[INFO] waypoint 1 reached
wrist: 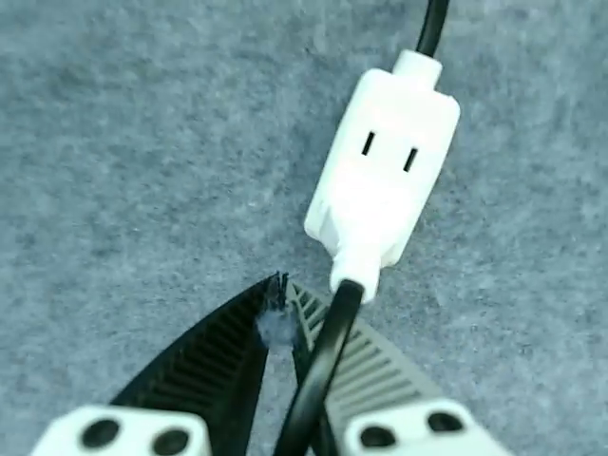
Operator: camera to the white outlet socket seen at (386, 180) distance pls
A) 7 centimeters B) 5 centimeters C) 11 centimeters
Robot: C)
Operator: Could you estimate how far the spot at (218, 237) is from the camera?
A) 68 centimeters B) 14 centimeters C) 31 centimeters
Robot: B)
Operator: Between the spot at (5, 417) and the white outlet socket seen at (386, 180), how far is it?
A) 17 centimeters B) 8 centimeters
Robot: A)
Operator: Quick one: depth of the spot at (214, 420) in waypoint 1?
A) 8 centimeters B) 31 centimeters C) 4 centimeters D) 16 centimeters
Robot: A)
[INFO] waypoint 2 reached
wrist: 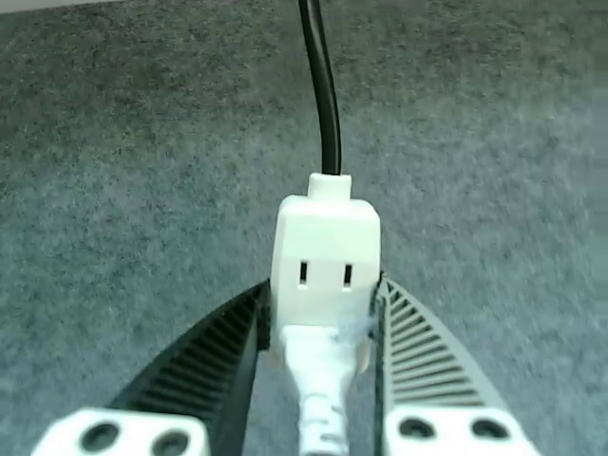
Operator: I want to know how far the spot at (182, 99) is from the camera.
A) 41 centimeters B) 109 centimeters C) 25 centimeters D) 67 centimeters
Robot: C)
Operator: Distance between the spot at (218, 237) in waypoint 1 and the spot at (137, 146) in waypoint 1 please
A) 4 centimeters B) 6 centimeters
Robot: A)
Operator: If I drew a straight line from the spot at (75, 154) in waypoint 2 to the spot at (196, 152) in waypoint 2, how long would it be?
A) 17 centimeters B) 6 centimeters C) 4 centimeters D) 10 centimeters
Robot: B)
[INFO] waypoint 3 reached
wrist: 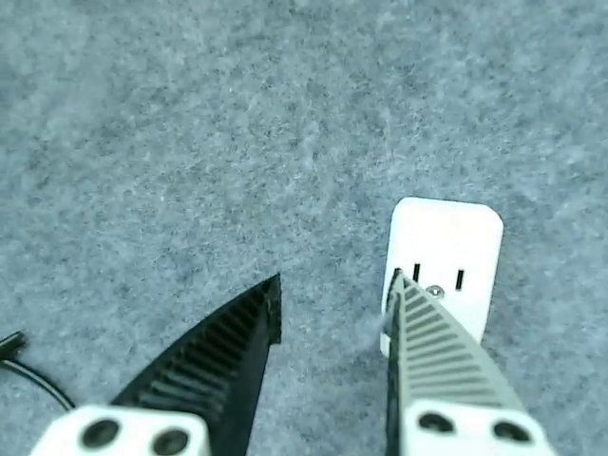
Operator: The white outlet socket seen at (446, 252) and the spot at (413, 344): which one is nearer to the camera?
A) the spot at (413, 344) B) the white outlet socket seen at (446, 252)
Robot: A)
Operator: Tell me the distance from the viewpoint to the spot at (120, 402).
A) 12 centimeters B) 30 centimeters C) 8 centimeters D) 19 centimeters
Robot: C)
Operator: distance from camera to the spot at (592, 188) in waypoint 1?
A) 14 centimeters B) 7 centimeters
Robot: A)
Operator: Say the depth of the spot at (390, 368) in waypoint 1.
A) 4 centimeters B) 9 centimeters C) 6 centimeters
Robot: B)
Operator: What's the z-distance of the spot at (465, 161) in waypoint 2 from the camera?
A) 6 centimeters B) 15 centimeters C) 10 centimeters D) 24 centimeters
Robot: D)
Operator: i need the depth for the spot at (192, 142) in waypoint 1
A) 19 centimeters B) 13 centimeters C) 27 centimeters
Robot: B)
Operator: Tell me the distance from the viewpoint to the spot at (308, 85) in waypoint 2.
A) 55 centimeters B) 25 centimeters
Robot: B)
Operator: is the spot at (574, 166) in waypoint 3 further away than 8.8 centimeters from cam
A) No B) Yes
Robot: B)
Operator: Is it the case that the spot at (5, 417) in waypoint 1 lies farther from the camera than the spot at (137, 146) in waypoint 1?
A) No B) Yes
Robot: B)
